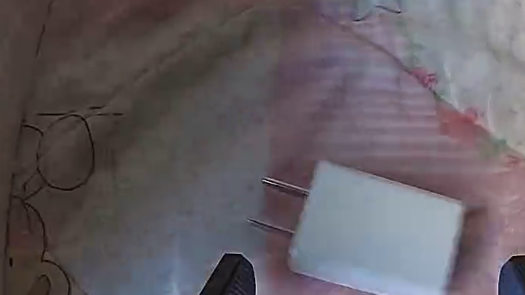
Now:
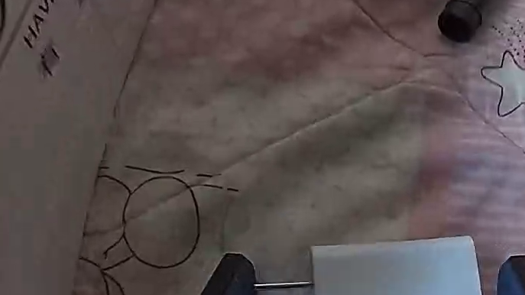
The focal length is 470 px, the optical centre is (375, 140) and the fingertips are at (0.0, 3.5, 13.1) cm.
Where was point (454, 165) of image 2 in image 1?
[308, 67]
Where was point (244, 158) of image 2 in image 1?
[124, 87]
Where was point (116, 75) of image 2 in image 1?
[28, 47]
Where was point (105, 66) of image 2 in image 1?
[16, 37]
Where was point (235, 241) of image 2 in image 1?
[121, 158]
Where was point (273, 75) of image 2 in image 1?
[149, 19]
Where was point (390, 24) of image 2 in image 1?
out of view
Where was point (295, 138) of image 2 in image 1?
[164, 65]
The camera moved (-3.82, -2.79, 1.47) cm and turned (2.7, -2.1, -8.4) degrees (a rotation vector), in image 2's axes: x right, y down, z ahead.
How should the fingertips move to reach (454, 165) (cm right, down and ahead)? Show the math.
Match in image 1: (308, 67)
Lens distortion: small
With the camera's turn undone = (308, 67) rotated by (-2.7, 2.1, 8.4) degrees = (335, 82)
Parallax in x = 335 - 454 = -119 px
Pixels from centre = 335 - 375 = -40 px
Depth = (focal length × move right - pixels from centre × move ahead) / parallax = (470 × (-3.82) - (-40) × 1.47) / (-119) = (-1795.4 - (-58.8)) / (-119) = -1736.6 / (-119) = 14.6 cm
Right of the camera = (x - centre x) × depth / focal length = (454 - 375) × 14.6 / 470 = 2.5 cm
Down from the camera = (y - centre y) × depth / focal length = (165 - 140) × 14.6 / 470 = 0.8 cm
Offset = (right, down, depth) - fingertips = (2.5, 0.8, 14.6) - (0.0, 3.5, 13.1) = (2.5, -2.7, 1.5) cm
Between the fingers? no
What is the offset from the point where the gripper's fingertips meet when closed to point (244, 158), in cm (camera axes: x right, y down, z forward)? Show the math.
Match in image 1: (124, 87)
Lens distortion: too large to triangulate
Estimated depth ≈ 13.4 cm
Right of the camera ≈ -3.9 cm
Down from the camera ≈ 0.5 cm
Offset = (right, down, depth) - fingertips = (-3.9, 0.5, 13.4) - (0.0, 3.5, 13.1) = (-3.9, -3.0, 0.3) cm
Between the fingers? no
